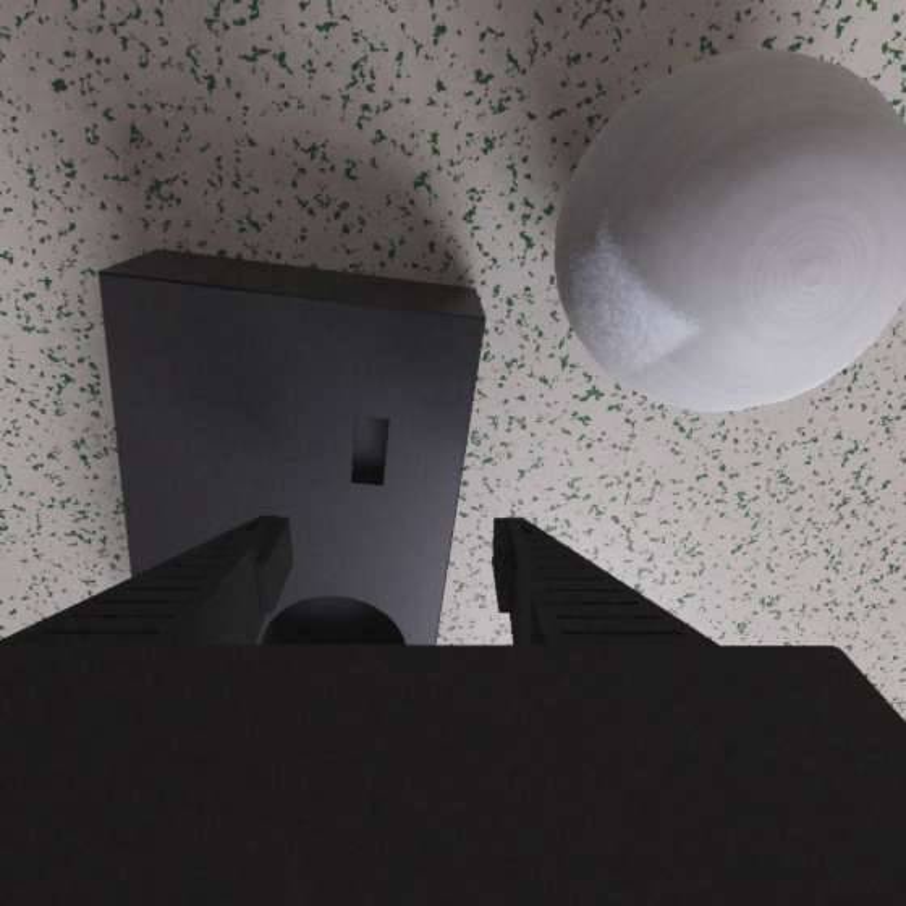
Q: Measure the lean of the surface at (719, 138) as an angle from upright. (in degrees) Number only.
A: 41
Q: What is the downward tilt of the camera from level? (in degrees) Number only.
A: 64
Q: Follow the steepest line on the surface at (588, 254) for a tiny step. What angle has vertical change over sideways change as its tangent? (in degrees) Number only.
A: 64
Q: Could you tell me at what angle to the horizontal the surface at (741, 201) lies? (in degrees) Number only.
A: 24
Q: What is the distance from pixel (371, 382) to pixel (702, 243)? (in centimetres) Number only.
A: 7
